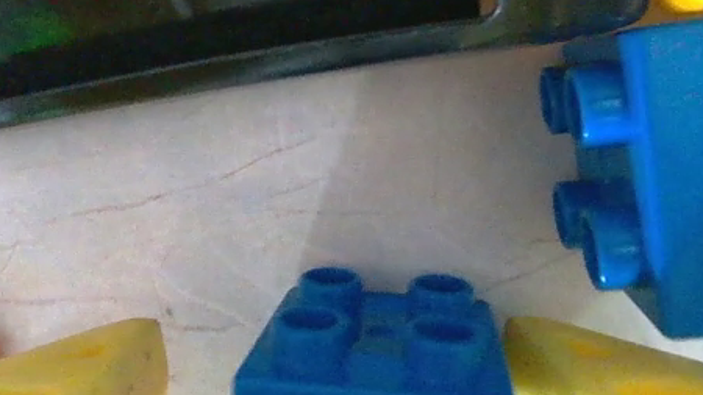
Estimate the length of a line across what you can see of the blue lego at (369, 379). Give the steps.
Real size ~ 3.2 cm
Opposite edges: (235, 379), (508, 379)
Size in pixels = 508 - 235 = 273 px
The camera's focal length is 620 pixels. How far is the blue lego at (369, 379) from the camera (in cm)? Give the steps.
Distance = focal length * real size / size in pixels = 620 * 3.2 / 273 = 7.3 cm
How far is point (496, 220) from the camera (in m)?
0.093
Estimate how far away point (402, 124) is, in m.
0.095
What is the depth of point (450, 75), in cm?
9.3
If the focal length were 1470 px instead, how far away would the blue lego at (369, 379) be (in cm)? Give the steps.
Distance = focal length * real size / size in pixels = 1470 * 3.2 / 273 = 17.2 cm
